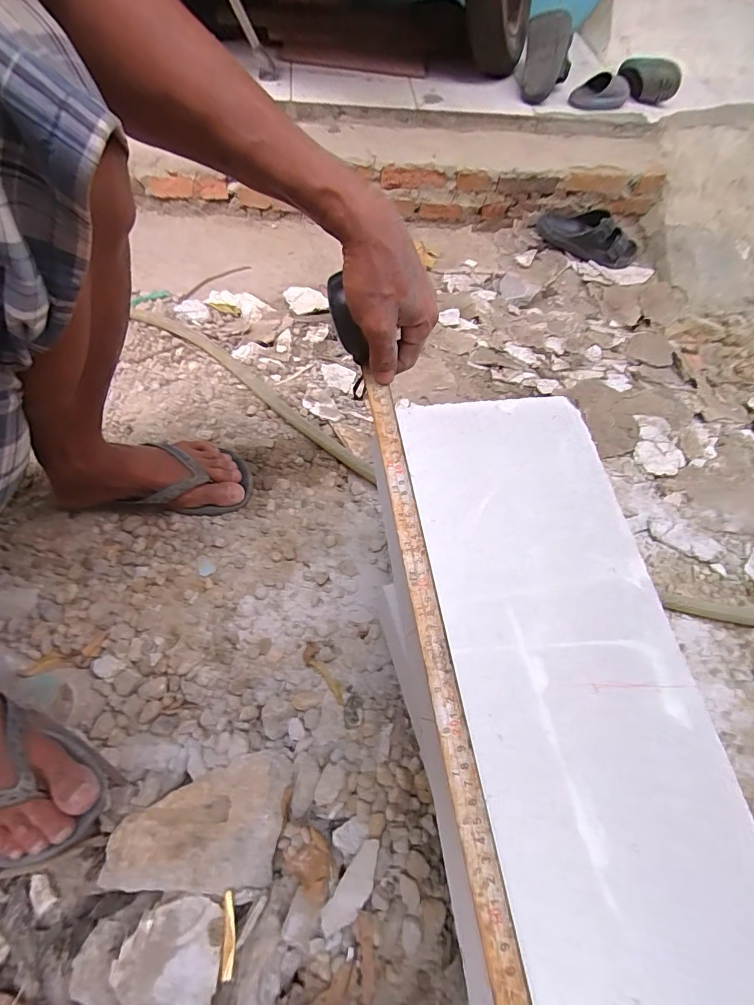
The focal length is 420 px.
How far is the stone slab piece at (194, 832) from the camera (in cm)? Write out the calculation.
Opposite edges: (113, 832), (281, 830)
Actual size ~ 16.4 cm
Size in the image = sqrt((281 - 113)**2 + (832 - 830)**2) = 168 px
Distance from the camera = focal length * actual size / size in the image = 420 * 16.4 / 168 = 41.0 cm
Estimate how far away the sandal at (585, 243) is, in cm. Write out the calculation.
Opposite edges: (535, 221), (638, 249)
Actual size ~ 27.4 cm
Size in the image = sqrt((638 - 535)**2 + (249 - 221)**2) = 107 px
Distance from the camera = focal length * actual size / size in the image = 420 * 27.4 / 107 = 107.6 cm
